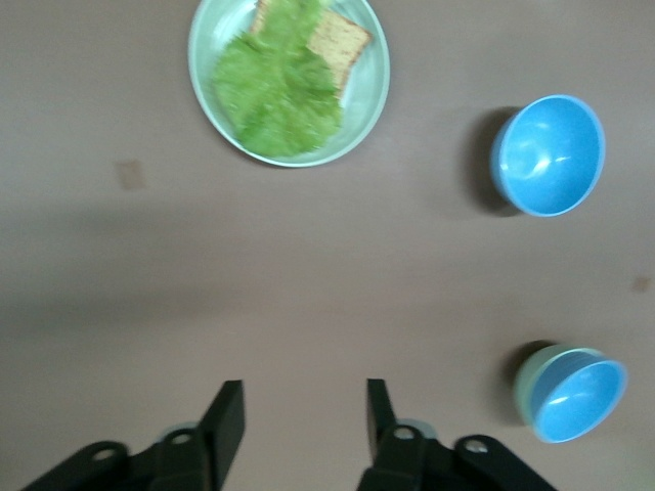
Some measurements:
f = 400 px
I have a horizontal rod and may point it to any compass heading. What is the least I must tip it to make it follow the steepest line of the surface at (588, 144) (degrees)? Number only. 57
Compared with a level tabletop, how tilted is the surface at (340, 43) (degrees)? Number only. 5
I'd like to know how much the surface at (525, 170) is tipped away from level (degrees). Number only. 7
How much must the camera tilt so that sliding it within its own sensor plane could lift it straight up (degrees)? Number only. 74
